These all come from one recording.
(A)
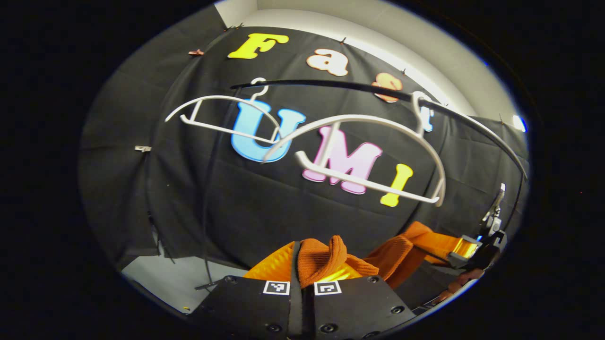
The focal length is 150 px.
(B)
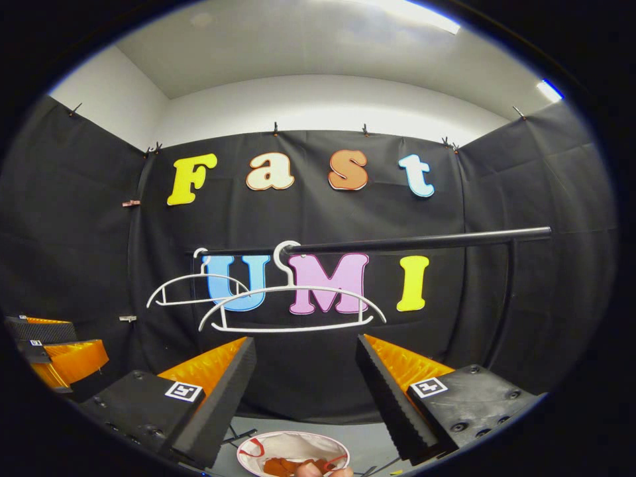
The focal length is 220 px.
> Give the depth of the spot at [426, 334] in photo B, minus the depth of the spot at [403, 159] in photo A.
14.9 centimetres
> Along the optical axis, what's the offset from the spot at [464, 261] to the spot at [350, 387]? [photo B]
-16.0 centimetres
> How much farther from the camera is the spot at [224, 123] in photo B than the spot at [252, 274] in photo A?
96.8 centimetres
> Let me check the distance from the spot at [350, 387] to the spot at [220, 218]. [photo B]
116.4 centimetres
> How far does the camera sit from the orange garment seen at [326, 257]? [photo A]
10.2 centimetres
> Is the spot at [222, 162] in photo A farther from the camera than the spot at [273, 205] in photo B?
No
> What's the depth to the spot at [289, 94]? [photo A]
65.0 centimetres
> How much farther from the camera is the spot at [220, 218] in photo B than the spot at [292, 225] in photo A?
15.6 centimetres
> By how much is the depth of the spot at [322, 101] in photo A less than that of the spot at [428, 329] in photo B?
23.3 centimetres
